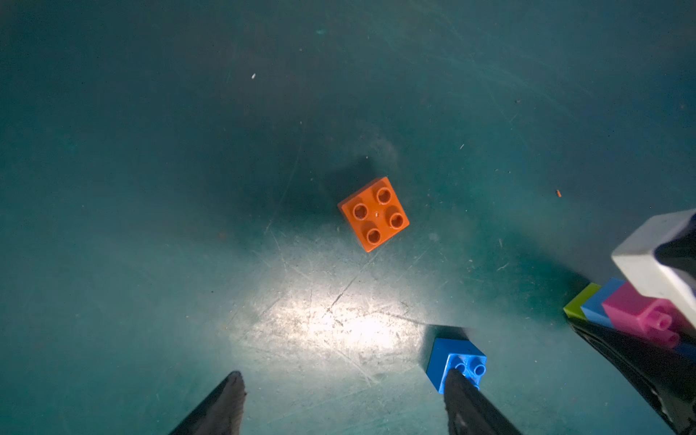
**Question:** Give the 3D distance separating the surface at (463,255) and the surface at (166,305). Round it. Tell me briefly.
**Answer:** roughly 20cm

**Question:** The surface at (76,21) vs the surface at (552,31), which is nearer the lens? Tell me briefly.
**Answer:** Should be the surface at (76,21).

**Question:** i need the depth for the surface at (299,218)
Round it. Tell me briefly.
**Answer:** Looks like 16cm.

